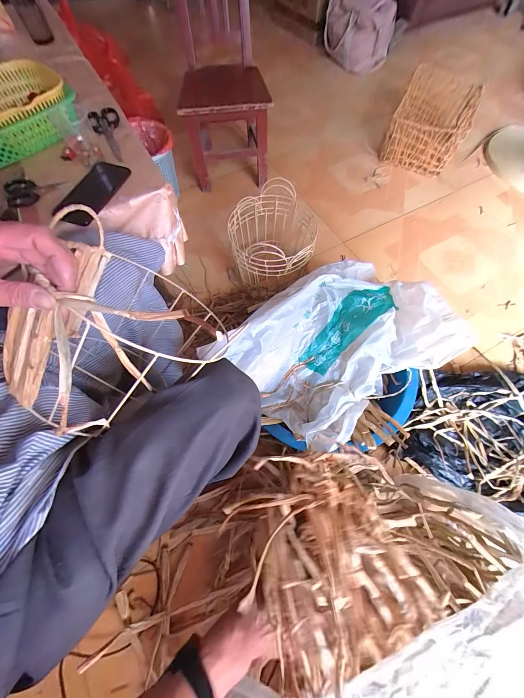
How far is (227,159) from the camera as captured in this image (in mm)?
1043

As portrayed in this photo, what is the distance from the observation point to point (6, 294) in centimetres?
23.6

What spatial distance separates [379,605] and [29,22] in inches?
61.31

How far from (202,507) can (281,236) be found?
2.793ft

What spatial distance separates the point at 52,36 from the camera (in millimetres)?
774

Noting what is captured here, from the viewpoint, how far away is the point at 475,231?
103.0cm

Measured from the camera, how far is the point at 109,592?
0.285m

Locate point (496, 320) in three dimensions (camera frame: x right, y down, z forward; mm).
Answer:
(777, -94, 886)

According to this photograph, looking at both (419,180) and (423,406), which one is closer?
(423,406)

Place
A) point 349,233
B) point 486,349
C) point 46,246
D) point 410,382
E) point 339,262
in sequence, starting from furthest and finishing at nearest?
point 349,233, point 486,349, point 339,262, point 410,382, point 46,246

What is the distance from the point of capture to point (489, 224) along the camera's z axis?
103.9 centimetres

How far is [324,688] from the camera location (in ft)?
1.170

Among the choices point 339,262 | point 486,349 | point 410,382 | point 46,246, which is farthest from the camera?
point 486,349

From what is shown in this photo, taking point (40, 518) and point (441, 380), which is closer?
point (40, 518)

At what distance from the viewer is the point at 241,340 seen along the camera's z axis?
0.607m

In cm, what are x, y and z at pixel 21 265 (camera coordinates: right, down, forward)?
(-23.4, -8.1, 26.1)

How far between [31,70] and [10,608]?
0.924 meters

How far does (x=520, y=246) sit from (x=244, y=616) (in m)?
1.380

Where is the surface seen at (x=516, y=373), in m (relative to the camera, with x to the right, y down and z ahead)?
(0.734, 0.071, 0.772)

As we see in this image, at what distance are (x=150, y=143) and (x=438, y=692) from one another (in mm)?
1565

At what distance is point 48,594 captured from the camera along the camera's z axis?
25.1 cm

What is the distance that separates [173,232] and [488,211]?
1.226 m

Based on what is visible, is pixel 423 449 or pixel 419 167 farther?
pixel 419 167
